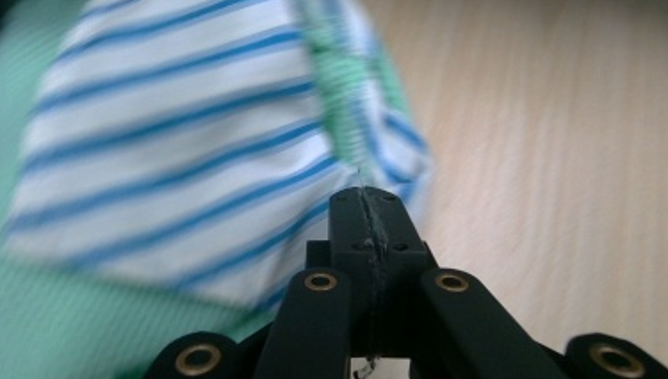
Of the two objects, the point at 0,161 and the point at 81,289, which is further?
the point at 0,161

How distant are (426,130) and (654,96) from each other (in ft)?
0.340

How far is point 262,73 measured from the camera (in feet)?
0.359

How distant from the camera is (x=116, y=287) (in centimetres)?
8.7

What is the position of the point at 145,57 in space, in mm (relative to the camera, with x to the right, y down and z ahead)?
(-52, -36, 105)

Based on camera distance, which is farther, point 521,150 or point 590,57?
point 590,57

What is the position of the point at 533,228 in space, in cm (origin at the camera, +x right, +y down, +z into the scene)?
(7.1, 1.4, 13.7)

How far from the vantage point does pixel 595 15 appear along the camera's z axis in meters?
0.179

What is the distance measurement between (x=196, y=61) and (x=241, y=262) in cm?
5.7

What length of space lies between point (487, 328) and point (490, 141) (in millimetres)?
104

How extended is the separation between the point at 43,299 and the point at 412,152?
11.4cm

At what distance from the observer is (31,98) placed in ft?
0.353

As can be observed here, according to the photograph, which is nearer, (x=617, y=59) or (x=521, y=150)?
(x=521, y=150)

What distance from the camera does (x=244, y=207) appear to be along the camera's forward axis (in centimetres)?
9.7

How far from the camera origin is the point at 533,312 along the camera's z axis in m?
0.126

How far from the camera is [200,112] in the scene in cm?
10.1

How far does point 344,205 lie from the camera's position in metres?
0.090

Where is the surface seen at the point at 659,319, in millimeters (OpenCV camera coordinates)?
(110, 44, 130)

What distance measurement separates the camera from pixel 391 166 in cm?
11.3

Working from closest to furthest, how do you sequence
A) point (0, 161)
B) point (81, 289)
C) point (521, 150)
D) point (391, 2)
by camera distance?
point (81, 289) < point (0, 161) < point (521, 150) < point (391, 2)

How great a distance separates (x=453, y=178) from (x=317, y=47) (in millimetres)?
66

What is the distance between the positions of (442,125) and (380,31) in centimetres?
4.9

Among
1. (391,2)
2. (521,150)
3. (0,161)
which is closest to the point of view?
(0,161)
